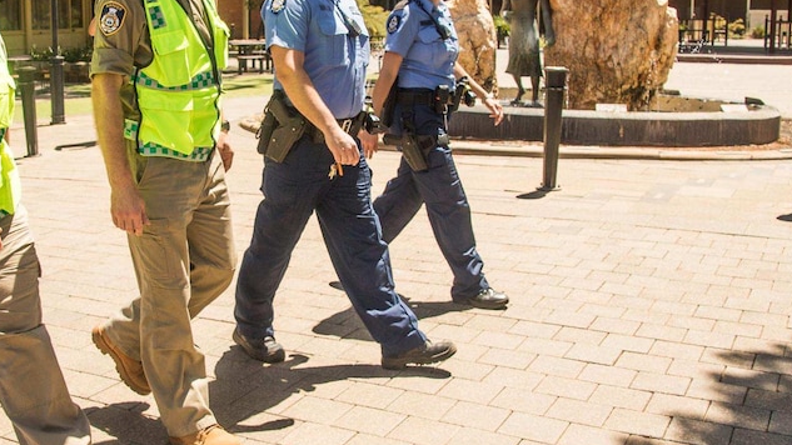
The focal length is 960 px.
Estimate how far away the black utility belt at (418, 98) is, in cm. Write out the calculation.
Edge pixels: (396, 95), (435, 97)
Real size: about 19.8 cm
Size in pixels = sqrt((435 - 396)^2 + (97 - 95)^2) = 39 px
Depth = focal length * real size / size in pixels = 960 * 19.8 / 39 = 487.4 cm
